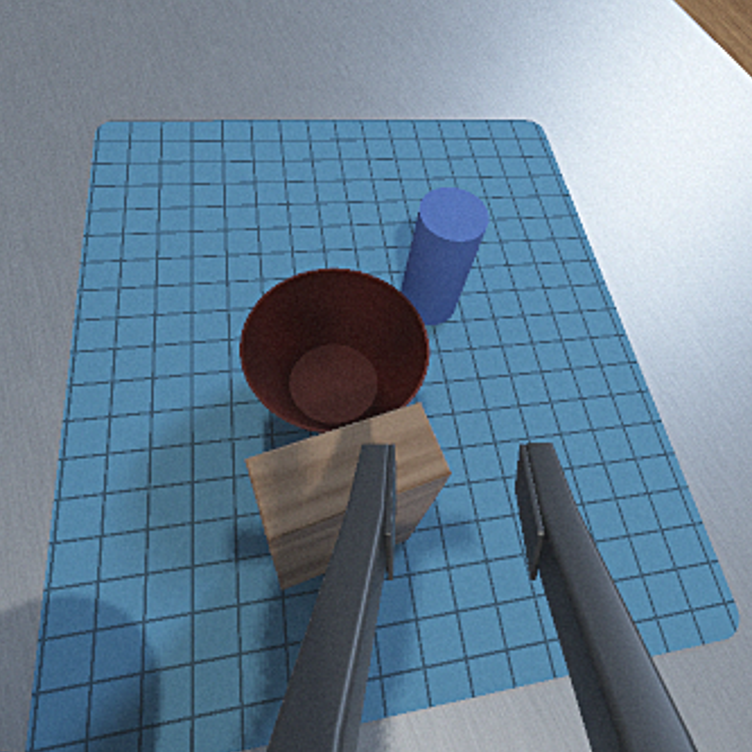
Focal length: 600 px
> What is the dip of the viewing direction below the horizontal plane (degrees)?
63 deg
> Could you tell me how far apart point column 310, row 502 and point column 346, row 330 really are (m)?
0.169 meters
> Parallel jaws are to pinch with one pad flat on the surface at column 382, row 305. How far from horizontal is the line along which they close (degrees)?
23 deg
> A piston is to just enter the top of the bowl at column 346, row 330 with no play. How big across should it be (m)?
0.096 meters
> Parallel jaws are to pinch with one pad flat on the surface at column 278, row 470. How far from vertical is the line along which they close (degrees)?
0 deg
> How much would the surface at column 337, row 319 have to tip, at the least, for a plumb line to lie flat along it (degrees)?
28 deg
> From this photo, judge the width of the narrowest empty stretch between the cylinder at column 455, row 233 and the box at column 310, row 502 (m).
0.110 meters
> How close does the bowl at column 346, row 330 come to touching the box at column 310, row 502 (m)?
0.019 meters
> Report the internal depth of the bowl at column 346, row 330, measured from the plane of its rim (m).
0.047 meters
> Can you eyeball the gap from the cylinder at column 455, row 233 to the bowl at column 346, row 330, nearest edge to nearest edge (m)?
0.019 meters
